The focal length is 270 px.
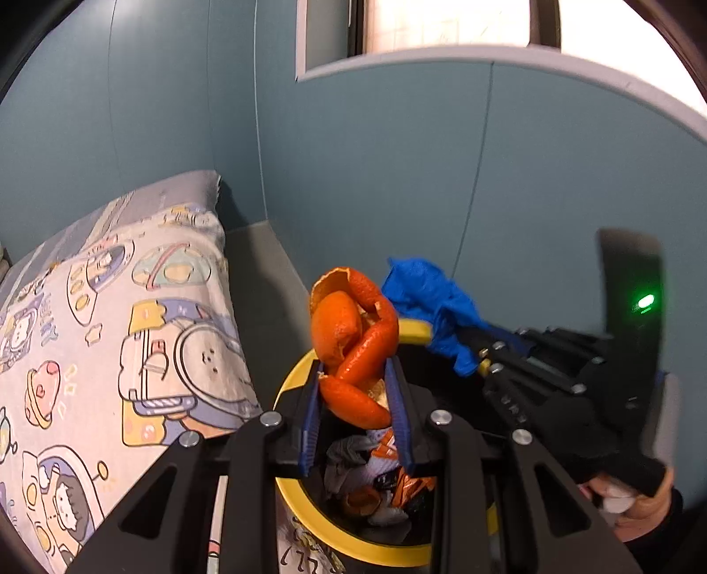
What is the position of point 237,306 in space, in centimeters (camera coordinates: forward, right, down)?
(111.4, -50.7, 2.9)

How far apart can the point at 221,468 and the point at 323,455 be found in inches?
15.43

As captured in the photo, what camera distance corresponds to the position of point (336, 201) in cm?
64.3

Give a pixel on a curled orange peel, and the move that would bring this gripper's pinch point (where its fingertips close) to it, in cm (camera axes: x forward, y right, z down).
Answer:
[351, 340], offset (-1.3, -0.1, -1.7)

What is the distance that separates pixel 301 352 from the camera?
945 mm

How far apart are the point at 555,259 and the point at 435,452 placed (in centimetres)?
24.1

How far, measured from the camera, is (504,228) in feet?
0.847

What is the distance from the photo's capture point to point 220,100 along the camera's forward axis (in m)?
1.052

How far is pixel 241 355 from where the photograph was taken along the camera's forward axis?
41.5 cm

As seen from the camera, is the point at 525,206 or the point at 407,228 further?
the point at 407,228

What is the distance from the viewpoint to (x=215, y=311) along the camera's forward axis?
0.432 m

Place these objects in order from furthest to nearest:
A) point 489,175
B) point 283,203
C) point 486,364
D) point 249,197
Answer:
point 249,197 > point 283,203 > point 489,175 > point 486,364

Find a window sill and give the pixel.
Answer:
(530, 62)

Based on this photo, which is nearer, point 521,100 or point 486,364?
point 486,364

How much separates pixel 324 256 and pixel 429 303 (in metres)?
0.687

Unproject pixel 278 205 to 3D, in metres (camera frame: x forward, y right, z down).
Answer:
(1.256, -0.373, -0.466)

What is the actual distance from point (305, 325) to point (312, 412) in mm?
971

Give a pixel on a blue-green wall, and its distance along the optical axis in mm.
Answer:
[486,198], 266 mm

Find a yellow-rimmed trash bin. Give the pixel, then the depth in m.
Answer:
[291,485], 0.185 m

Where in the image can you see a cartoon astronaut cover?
[110,331]

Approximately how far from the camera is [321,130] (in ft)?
1.919

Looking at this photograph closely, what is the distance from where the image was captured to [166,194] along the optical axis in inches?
35.88

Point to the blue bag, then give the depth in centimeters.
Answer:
(435, 304), 18.7 centimeters
